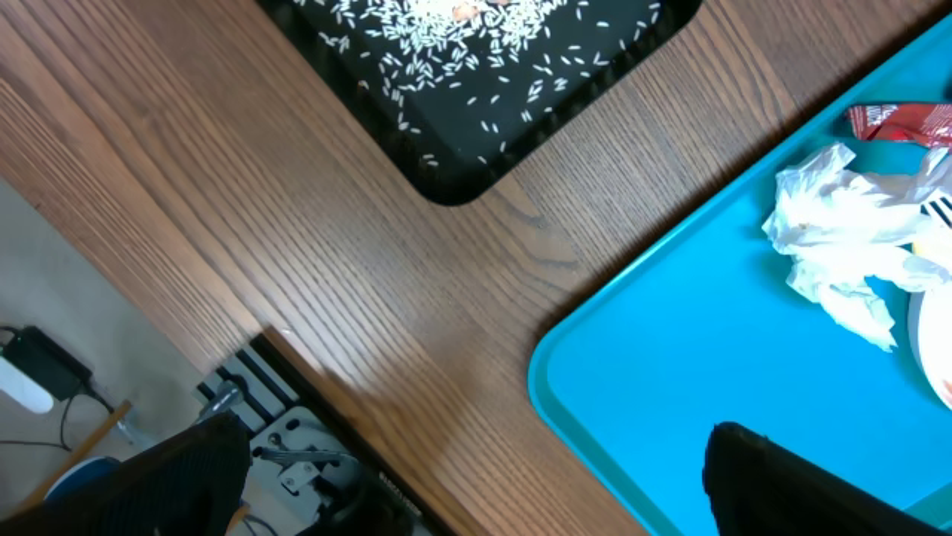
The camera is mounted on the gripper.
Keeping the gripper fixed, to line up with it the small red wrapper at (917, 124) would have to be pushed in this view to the left.
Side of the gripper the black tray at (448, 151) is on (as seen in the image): left
